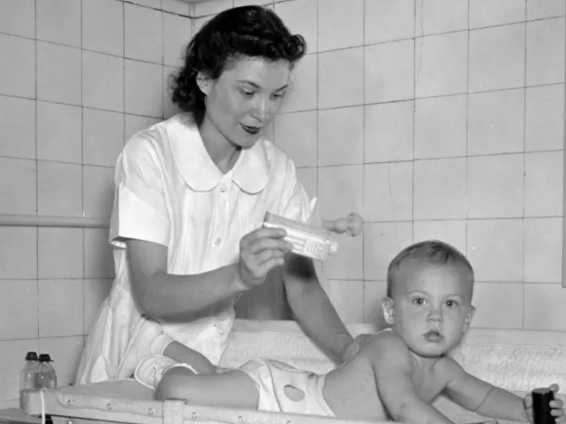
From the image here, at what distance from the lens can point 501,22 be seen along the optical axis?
102 inches

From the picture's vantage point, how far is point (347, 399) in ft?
5.23

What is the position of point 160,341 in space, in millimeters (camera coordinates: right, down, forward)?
(-262, 279, 1905)

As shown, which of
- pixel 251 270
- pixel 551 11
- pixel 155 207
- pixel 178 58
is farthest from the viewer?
pixel 178 58

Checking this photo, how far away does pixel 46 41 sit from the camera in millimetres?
2664

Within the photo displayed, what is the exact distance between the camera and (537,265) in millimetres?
2505

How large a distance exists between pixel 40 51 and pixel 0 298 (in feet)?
2.44

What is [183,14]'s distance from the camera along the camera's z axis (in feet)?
10.4

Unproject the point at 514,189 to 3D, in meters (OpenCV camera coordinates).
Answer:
(0.66, -0.06, 2.55)

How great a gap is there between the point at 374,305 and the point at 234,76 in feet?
3.63

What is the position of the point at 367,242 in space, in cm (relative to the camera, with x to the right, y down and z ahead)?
(27, 10, 283)

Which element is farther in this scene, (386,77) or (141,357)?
(386,77)

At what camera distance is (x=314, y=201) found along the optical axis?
2181 millimetres

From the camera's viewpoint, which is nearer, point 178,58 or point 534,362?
point 534,362

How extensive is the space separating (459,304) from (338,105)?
137 centimetres

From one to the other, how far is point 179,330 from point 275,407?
20.7 inches

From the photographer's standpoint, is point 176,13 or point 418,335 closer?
point 418,335

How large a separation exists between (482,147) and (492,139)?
0.12 feet

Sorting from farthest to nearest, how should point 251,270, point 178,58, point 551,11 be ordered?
1. point 178,58
2. point 551,11
3. point 251,270

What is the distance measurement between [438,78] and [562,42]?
379 millimetres

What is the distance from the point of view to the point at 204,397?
151 cm

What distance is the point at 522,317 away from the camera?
2524 millimetres

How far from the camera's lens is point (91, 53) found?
2.81 meters
